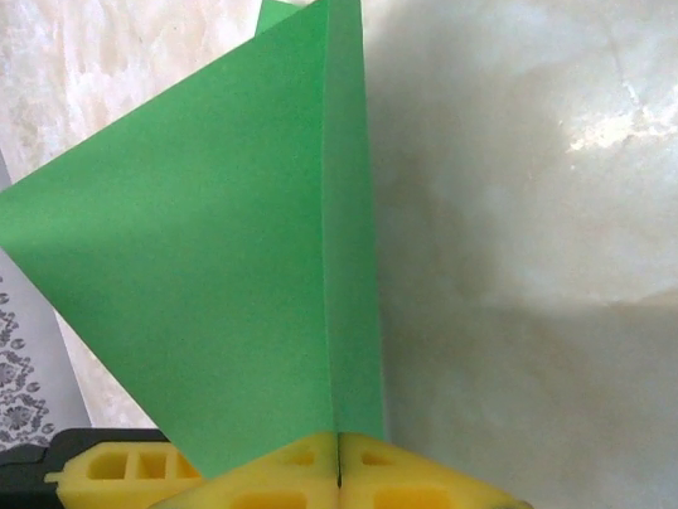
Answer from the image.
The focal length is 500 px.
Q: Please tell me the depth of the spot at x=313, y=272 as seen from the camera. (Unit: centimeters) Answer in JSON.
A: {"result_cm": 10.5}
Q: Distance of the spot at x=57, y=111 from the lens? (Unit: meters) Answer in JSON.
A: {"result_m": 0.307}
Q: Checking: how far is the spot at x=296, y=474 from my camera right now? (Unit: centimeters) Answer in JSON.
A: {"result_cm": 7.2}
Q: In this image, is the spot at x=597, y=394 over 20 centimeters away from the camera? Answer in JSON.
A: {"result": false}
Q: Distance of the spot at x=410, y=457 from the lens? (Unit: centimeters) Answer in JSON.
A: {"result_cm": 7.8}
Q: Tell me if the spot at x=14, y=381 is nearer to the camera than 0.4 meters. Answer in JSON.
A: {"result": false}
